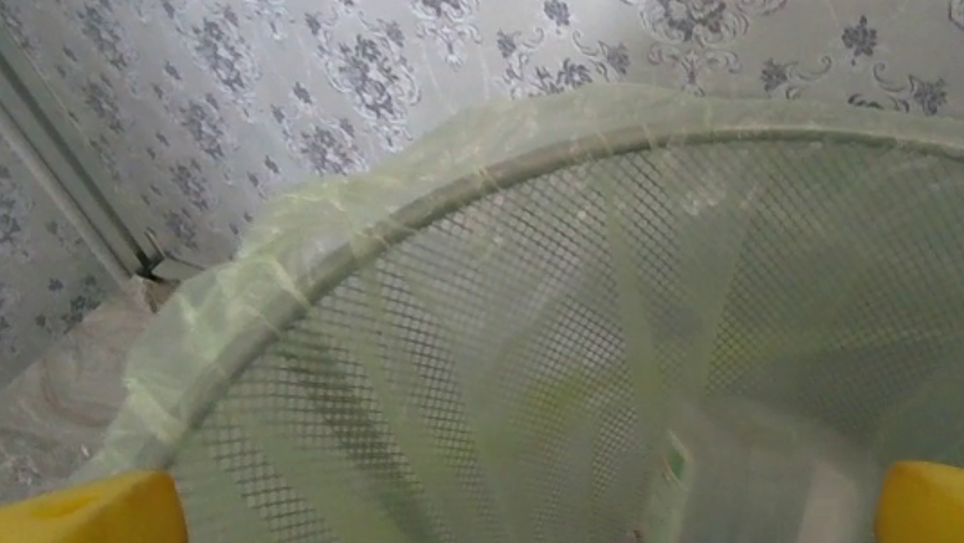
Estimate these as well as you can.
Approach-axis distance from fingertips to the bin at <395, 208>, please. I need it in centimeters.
11.5
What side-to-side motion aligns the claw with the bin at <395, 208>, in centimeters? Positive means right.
-3.7
